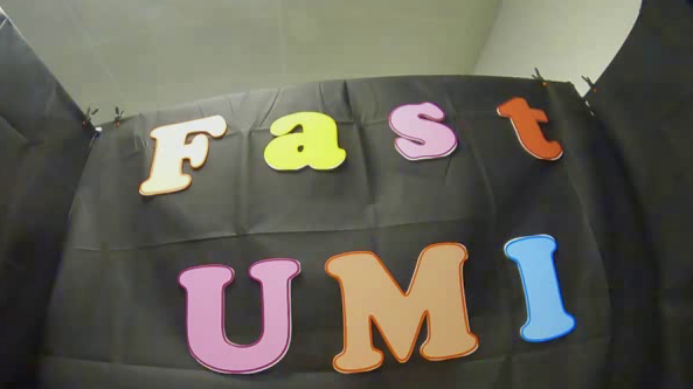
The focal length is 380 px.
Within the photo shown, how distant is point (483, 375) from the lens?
70.2 centimetres

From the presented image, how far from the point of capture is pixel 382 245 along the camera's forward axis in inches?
34.80

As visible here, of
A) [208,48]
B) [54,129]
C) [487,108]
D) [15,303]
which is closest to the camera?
[15,303]

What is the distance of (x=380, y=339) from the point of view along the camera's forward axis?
761mm

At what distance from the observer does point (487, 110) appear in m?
1.120

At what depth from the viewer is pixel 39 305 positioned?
692mm

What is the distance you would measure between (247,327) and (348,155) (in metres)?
0.586

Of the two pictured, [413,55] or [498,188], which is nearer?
[498,188]

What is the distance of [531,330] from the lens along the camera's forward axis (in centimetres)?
75.2

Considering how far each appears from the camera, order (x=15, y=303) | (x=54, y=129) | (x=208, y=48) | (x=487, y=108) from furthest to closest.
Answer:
(x=208, y=48) → (x=487, y=108) → (x=54, y=129) → (x=15, y=303)

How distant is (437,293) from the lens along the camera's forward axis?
32.03 inches

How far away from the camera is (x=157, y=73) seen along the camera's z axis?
1.919 m

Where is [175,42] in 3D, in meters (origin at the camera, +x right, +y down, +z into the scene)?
(-0.858, -1.027, 1.782)

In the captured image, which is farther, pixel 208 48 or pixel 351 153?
pixel 208 48

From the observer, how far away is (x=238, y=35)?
187.6 cm

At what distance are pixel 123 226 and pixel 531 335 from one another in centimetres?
113.0

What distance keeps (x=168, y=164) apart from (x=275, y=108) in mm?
395

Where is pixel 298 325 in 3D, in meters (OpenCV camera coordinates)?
(-0.099, 0.332, 0.778)

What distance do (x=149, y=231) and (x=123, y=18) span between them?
1519 millimetres

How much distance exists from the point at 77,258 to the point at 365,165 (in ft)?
2.867

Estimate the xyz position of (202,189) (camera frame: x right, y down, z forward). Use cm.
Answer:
(-39.9, -2.2, 98.4)

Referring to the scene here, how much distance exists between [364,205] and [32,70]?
3.351 ft

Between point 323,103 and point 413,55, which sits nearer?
point 323,103
